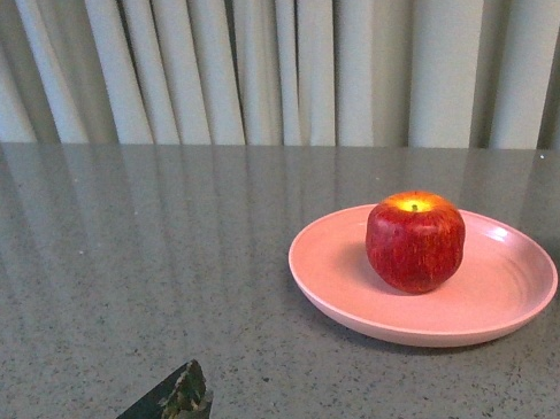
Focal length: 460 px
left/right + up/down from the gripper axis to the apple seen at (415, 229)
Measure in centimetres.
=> Move 3.6 cm right and 5.8 cm down.
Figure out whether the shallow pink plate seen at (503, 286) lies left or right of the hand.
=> Going by the photo, right.
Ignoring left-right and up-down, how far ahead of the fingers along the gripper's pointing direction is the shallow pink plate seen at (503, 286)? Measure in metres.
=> Looks like 0.218 m.
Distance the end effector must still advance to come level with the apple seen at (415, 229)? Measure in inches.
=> 7.8 in more.
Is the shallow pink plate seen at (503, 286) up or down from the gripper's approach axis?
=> The gripper should go down.
